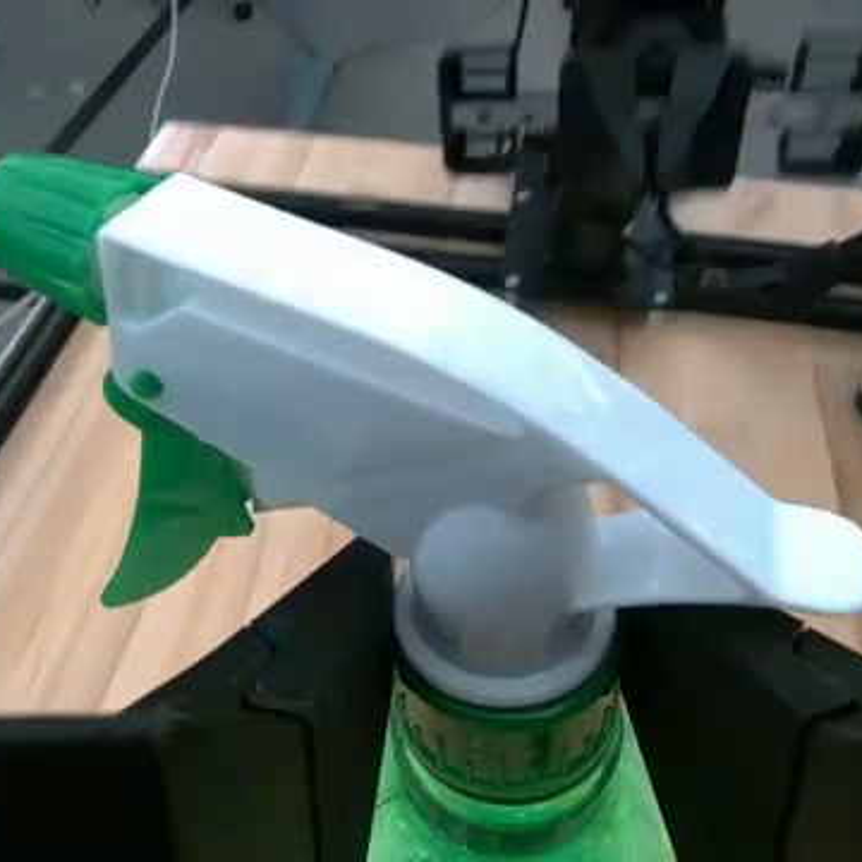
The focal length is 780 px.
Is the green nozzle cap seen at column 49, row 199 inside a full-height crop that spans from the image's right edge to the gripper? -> no
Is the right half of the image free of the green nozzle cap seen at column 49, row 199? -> yes
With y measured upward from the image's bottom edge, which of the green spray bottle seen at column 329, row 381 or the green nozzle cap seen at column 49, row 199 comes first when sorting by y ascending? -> the green spray bottle
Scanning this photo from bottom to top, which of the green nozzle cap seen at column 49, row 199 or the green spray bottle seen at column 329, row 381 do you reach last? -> the green nozzle cap
